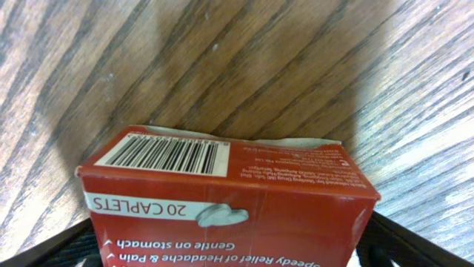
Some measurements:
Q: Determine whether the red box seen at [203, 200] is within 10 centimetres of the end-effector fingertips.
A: Yes
